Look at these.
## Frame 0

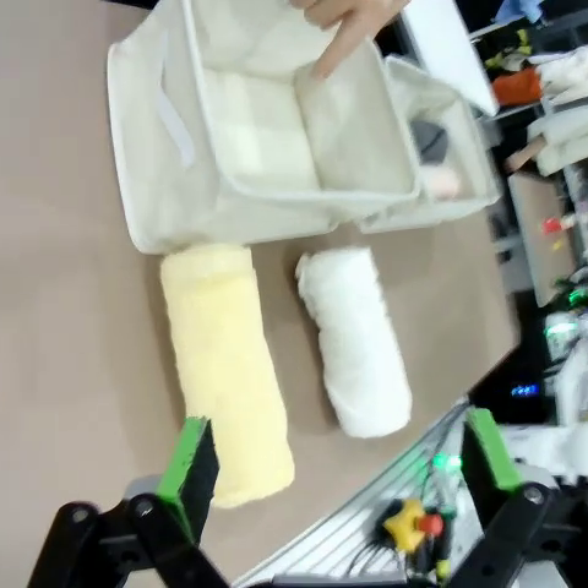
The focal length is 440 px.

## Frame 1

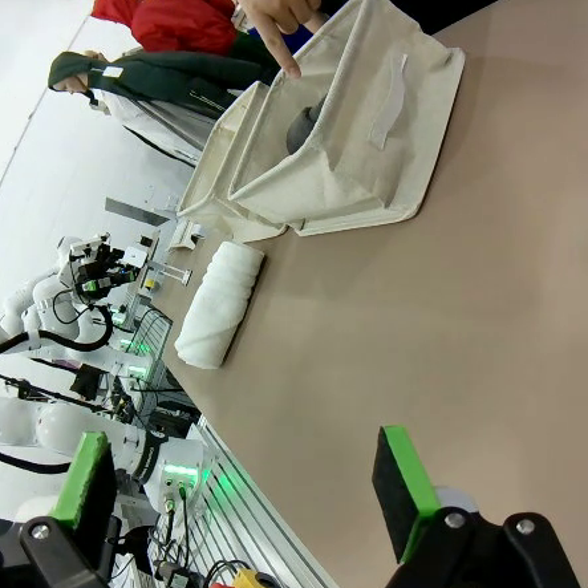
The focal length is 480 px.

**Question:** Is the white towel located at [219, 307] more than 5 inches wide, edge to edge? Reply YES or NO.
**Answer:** NO.

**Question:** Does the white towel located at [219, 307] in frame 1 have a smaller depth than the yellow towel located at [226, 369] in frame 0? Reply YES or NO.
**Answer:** NO.

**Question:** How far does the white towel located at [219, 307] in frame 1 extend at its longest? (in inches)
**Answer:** 8.2 inches.

